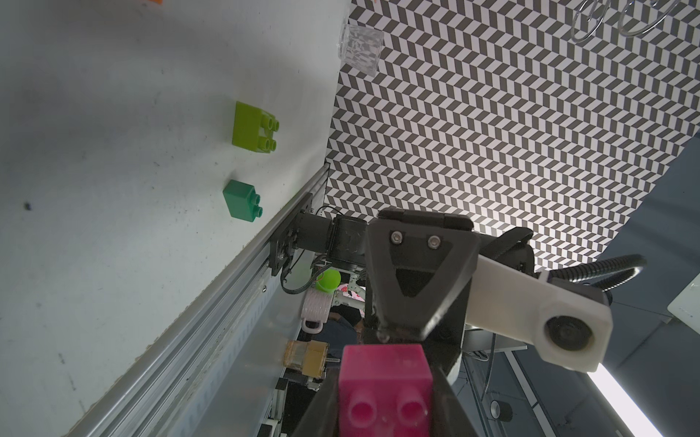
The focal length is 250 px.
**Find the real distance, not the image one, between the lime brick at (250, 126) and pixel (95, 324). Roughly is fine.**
0.15 m

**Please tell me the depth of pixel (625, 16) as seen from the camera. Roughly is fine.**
0.51 m

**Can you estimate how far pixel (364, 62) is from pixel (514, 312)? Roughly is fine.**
0.54 m

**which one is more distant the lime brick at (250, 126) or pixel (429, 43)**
pixel (429, 43)

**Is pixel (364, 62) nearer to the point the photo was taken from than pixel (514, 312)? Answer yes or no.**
no

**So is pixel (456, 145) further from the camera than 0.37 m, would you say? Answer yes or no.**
yes

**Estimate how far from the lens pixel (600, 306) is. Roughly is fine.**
0.12 m

